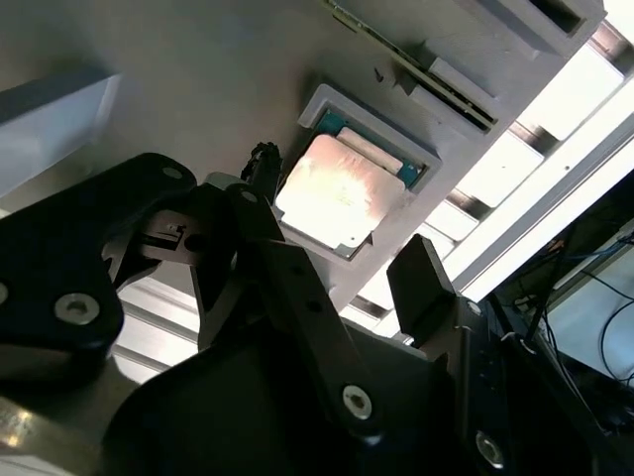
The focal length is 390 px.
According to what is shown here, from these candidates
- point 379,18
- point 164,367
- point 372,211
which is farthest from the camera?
point 164,367

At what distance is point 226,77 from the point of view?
15.1 centimetres

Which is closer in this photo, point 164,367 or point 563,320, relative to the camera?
point 164,367

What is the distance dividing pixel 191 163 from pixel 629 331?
4.882 ft

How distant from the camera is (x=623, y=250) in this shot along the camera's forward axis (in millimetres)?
1028

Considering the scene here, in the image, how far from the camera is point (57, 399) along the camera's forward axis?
5.8 cm

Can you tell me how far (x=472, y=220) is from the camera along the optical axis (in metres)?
0.19

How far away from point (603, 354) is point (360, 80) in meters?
1.51

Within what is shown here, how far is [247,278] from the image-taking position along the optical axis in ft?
0.31

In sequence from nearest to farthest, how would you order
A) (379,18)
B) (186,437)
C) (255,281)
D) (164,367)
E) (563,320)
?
(186,437) → (255,281) → (379,18) → (164,367) → (563,320)

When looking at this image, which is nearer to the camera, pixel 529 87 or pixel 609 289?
pixel 529 87

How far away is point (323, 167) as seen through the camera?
154mm

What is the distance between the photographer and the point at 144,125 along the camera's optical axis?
0.534ft

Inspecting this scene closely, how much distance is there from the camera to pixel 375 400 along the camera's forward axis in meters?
0.07

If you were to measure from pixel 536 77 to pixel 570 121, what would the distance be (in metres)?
0.03

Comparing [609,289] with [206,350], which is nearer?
[206,350]

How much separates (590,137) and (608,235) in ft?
3.56

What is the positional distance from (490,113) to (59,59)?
6.36 inches

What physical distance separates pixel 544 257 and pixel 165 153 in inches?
45.76

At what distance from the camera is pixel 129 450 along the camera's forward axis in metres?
0.05

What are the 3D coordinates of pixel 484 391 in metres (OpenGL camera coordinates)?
(0.036, -0.033, -0.083)

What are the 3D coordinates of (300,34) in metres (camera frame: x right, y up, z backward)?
(-0.005, 0.073, -0.142)

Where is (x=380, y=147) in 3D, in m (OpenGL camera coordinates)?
(0.025, 0.034, -0.153)
